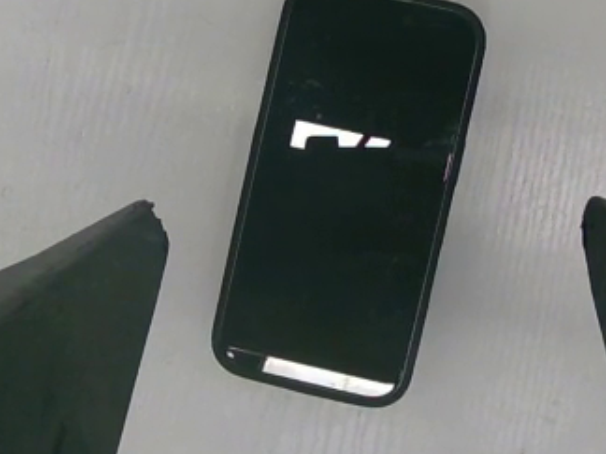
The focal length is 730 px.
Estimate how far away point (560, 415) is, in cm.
27.6
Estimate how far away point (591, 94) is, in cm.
27.5
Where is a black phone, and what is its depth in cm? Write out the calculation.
Pixel: (350, 187)
Edge pixels: (248, 168), (447, 212)
Apparent span = sqrt((447 - 248)**2 + (212 - 168)**2) = 204 px
True span ~ 7.4 cm
Distance from the camera = focal length * true span / apparent span = 730 * 7.4 / 204 = 26.5 cm
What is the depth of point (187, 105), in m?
0.278
